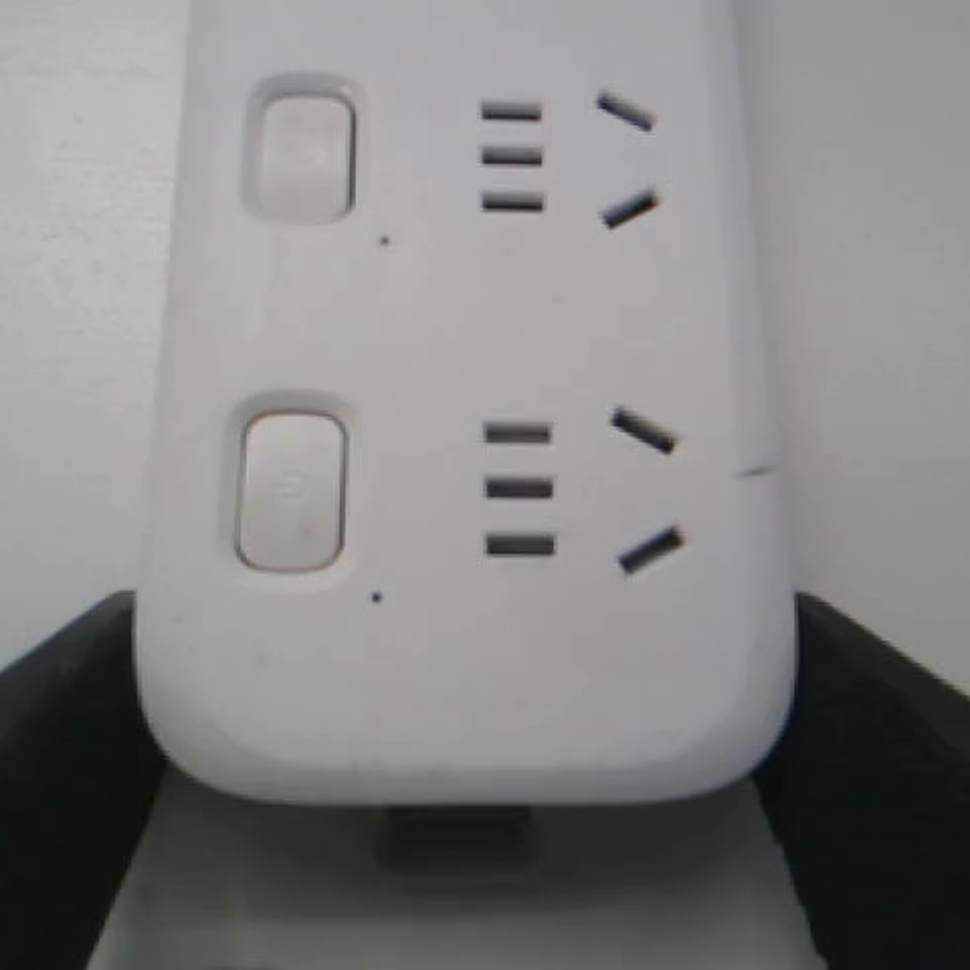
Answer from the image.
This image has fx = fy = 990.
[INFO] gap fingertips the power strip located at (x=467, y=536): 25 mm
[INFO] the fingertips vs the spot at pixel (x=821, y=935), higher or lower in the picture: higher
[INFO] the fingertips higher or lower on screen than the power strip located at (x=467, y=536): lower
